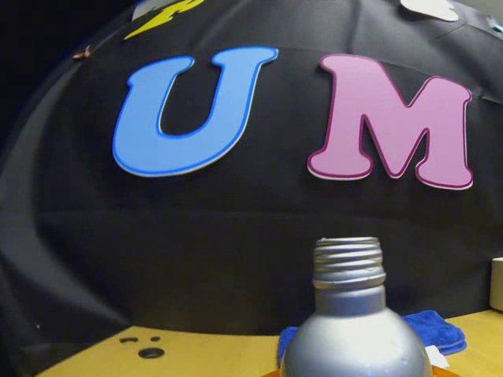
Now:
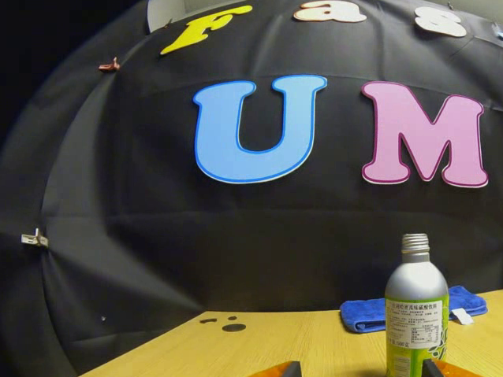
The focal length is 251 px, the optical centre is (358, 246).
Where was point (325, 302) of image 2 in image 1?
[264, 325]
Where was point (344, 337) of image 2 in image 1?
out of view
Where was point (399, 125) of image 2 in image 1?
[363, 105]
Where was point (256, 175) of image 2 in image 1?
[172, 166]
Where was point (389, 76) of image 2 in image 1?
[358, 51]
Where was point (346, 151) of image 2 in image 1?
[291, 136]
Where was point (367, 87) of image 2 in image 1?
[327, 60]
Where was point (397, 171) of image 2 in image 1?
[356, 163]
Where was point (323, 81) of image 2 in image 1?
[273, 53]
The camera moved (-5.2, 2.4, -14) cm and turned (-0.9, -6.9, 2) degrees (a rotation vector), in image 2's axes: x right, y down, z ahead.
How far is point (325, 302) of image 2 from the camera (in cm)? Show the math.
In image 1: (264, 325)
Lens distortion: too large to triangulate
Estimated depth ≈ 61.3 cm
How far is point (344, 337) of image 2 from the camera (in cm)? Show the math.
In image 1: out of view, so can't triangulate
Estimated depth ≈ 44.3 cm
